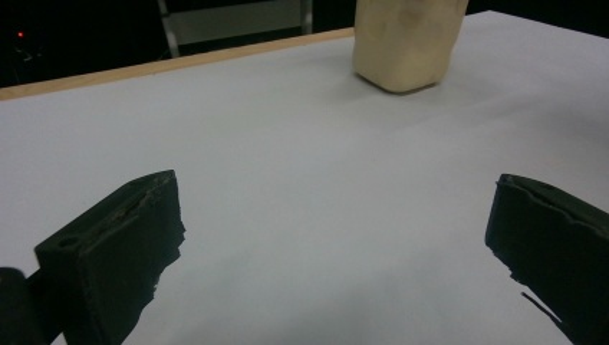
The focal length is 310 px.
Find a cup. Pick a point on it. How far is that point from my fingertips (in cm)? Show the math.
Where the fingertips would meet: at (331, 193), depth: about 11.4 cm
Cup: at (407, 43), depth: about 27.9 cm
Forward = object depth - fingertip depth = 27.9 - 11.4 = 16.5 cm
Right of the fingertips: about 8.3 cm
Down from the fingertips: about -12.3 cm
Total distance = sqrt(forward^2 + right^2 + down^2) = sqrt(16.5^2 + 8.3^2 + (-12.3)^2) = 22.2 cm
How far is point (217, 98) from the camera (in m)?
0.315
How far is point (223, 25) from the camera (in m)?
1.617
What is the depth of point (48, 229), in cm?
18.5
